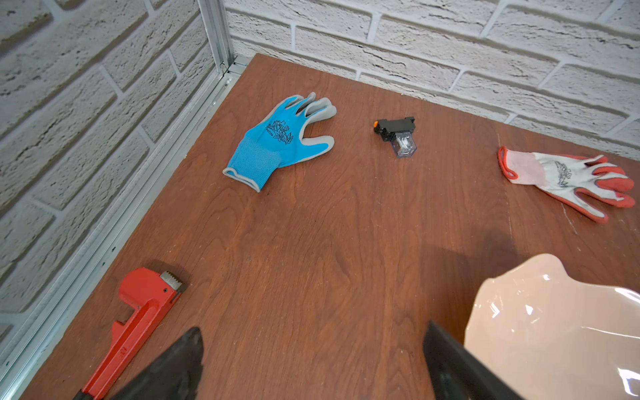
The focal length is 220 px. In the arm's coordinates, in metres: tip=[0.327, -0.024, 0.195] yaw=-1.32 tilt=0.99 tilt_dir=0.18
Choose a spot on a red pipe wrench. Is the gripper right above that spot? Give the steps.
Red pipe wrench: pixel (150, 290)
Going straight down, the gripper lands at: (297, 337)
Offset right in the image ≈ -0.165 m
Offset up in the image ≈ 0.042 m
Image right, in the arm's axes = (cos(yaw), sin(yaw)) = (cos(-1.32), sin(-1.32)) = (0.248, -0.969)
Image up, in the arm's axes = (-sin(yaw), cos(yaw)) = (0.969, 0.248)
Move = offset right * image right + offset up * image up = -0.165 * (0.248, -0.969) + 0.042 * (0.969, 0.248) = (0.000, 0.170) m
Goal = tip + move = (0.327, -0.024) + (0.000, 0.170) = (0.327, 0.146) m
Length of the move = sqrt(0.000^2 + 0.170^2) = 0.170 m
Lined up (within 0.02 m)? 0.170 >= 0.02, so no
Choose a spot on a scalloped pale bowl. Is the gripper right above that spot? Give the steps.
Scalloped pale bowl: pixel (554, 329)
Going straight down, the gripper lands at: (297, 337)
Offset right in the image ≈ 0.317 m
Offset up in the image ≈ 0.008 m
Image right, in the arm's axes = (cos(yaw), sin(yaw)) = (cos(-1.32), sin(-1.32)) = (0.248, -0.969)
Image up, in the arm's axes = (-sin(yaw), cos(yaw)) = (0.969, 0.248)
Move = offset right * image right + offset up * image up = 0.317 * (0.248, -0.969) + 0.008 * (0.969, 0.248) = (0.086, -0.305) m
Goal = tip + move = (0.327, -0.024) + (0.086, -0.305) = (0.413, -0.329) m
Length of the move = sqrt(0.086^2 + (-0.305)^2) = 0.317 m
Lined up (within 0.02 m)? 0.317 >= 0.02, so no
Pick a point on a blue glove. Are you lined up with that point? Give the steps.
Blue glove: pixel (274, 146)
Going straight down, the gripper lands at: (297, 337)
Offset right in the image ≈ -0.048 m
Offset up in the image ≈ 0.253 m
Image right, in the arm's axes = (cos(yaw), sin(yaw)) = (cos(-1.32), sin(-1.32)) = (0.248, -0.969)
Image up, in the arm's axes = (-sin(yaw), cos(yaw)) = (0.969, 0.248)
Move = offset right * image right + offset up * image up = -0.048 * (0.248, -0.969) + 0.253 * (0.969, 0.248) = (0.233, 0.109) m
Goal = tip + move = (0.327, -0.024) + (0.233, 0.109) = (0.560, 0.085) m
Length of the move = sqrt(0.233^2 + 0.109^2) = 0.257 m
Lined up (within 0.02 m)? 0.257 >= 0.02, so no
